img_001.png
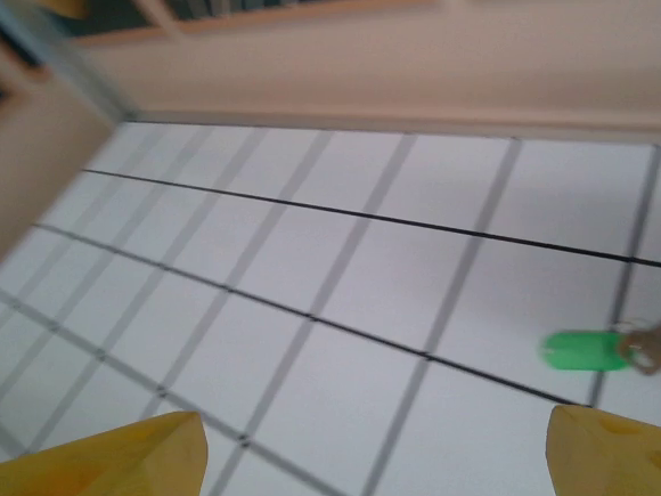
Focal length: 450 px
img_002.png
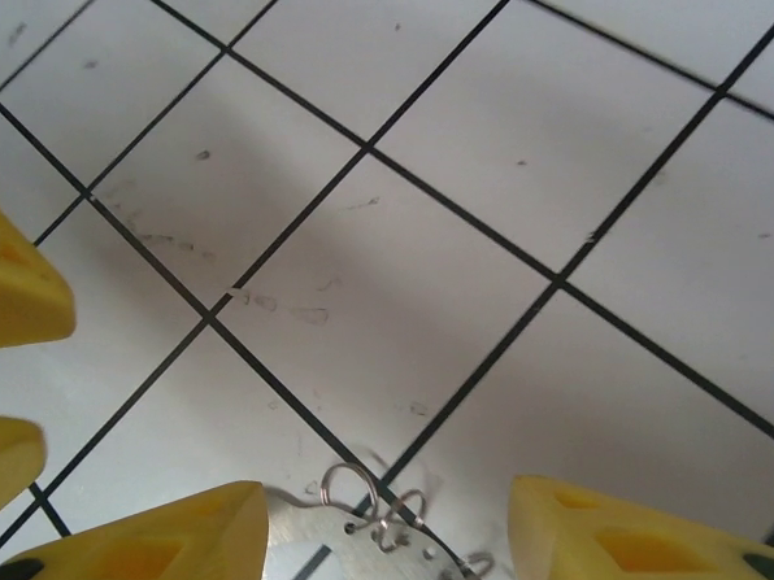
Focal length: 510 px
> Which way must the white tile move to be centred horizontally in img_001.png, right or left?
Left
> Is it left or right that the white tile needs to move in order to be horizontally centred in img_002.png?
Left
